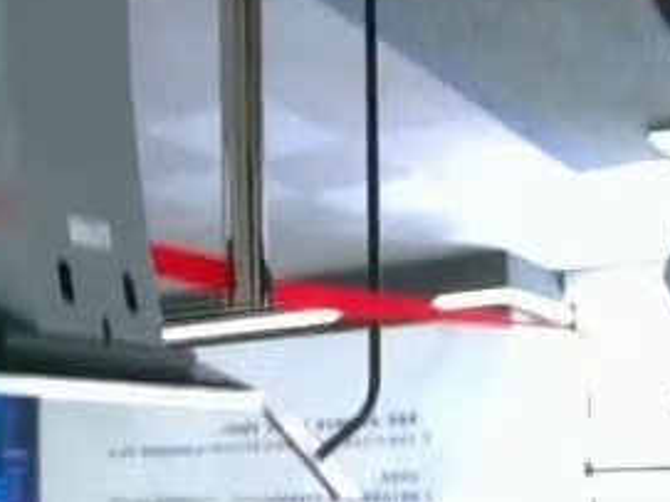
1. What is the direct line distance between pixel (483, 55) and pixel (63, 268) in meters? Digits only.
2.20
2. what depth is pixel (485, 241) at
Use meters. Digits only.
5.55
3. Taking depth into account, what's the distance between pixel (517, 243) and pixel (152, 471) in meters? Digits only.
2.19
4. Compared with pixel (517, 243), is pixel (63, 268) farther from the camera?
no
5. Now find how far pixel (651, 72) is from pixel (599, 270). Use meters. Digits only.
2.72
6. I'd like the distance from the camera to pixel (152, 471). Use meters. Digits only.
5.23
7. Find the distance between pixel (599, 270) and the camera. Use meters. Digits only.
5.90
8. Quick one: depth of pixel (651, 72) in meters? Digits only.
3.31
